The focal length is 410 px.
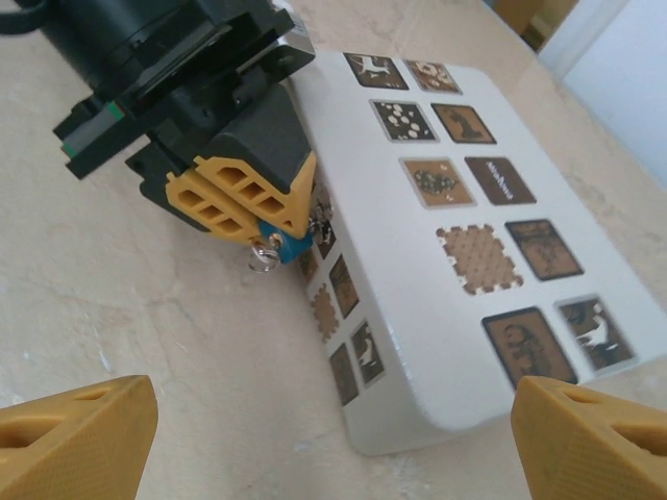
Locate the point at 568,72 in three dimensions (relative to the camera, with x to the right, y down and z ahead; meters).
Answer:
(0.374, -0.276, 0.641)

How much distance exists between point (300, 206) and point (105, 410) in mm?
122

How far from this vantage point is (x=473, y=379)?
6.89 inches

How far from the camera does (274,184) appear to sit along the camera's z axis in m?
0.17

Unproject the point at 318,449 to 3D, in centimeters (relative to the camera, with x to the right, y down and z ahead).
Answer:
(-0.7, 10.8, 21.9)

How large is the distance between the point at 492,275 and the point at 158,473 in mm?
189

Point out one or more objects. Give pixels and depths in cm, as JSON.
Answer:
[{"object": "blue padlock", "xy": [281, 242], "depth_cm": 19.8}]

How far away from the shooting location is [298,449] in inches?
8.52

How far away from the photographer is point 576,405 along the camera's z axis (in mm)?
75

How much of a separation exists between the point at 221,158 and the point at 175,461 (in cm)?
14.7

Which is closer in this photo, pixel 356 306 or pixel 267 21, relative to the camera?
pixel 267 21

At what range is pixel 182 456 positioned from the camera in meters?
0.20

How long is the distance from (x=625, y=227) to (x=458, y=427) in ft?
1.22

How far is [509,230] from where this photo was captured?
23.1cm

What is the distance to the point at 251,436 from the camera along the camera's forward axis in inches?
8.38

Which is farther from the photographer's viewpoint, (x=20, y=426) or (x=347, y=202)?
(x=347, y=202)

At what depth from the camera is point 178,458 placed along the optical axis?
0.20 metres

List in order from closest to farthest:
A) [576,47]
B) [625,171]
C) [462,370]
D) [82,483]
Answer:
[82,483] → [462,370] → [625,171] → [576,47]
